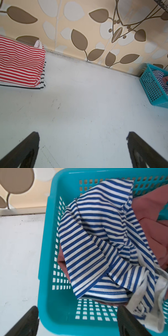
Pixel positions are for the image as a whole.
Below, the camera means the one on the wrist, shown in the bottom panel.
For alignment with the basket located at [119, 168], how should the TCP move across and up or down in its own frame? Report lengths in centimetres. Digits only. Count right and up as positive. [8, 12]
